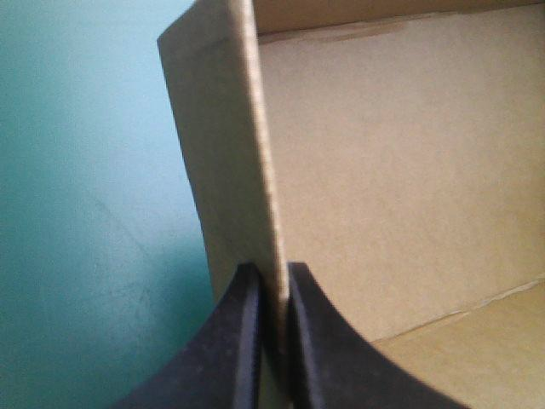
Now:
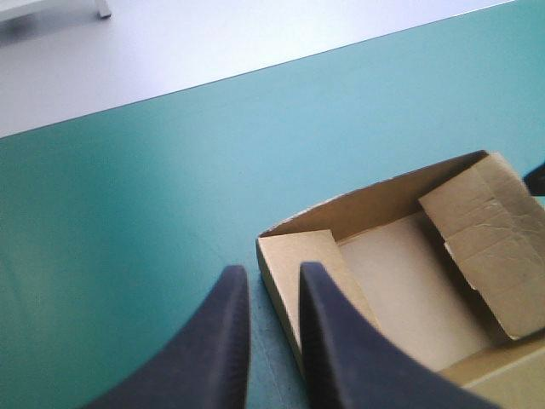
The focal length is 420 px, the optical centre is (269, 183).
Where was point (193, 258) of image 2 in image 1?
[85, 240]
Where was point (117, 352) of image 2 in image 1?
out of view
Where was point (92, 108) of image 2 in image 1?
out of view
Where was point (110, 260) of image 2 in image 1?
out of view
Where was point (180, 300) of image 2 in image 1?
[53, 303]
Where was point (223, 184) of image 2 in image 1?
[146, 133]
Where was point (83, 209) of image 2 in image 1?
out of view
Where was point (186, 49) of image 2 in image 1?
out of view
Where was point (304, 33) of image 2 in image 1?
out of view
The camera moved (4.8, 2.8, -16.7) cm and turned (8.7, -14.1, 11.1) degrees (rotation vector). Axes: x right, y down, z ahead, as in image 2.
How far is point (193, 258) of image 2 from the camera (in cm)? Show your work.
Match in image 1: (85, 240)
Lens distortion: small
With the camera's turn undone = (85, 240) rotated by (-8.7, 14.1, -11.1) degrees = (213, 324)
Shift in y = 324 - 258 = 66 px
Pixels from centre = 324 - 183 = 141 px
Depth = (focal length * move down - pixels from centre * move ahead) / shift = (420 * 2.8 - 141 * (-16.7)) / 66 = (1176 - (-2354.7)) / 66 = 3530.7 / 66 = 53.5 cm
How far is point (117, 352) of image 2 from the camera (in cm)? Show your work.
Match in image 1: out of view, so can't triangulate
Depth ≈ 47.9 cm
